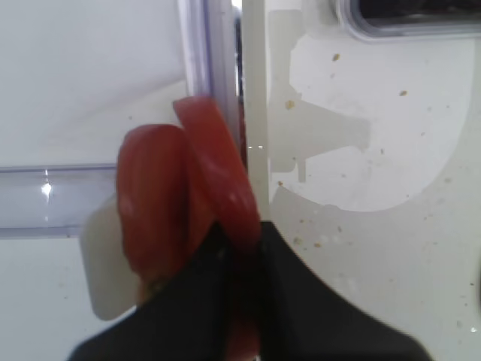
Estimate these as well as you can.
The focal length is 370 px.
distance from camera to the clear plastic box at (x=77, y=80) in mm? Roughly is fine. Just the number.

151

